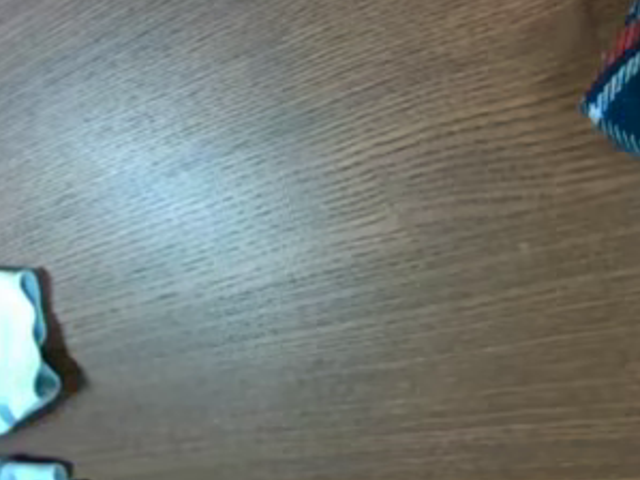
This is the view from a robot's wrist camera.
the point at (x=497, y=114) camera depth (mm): 219
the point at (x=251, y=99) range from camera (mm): 258
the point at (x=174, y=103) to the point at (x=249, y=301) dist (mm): 82
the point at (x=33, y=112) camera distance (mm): 307
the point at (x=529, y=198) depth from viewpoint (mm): 218
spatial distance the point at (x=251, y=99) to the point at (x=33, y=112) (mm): 111
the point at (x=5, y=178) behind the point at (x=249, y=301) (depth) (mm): 49
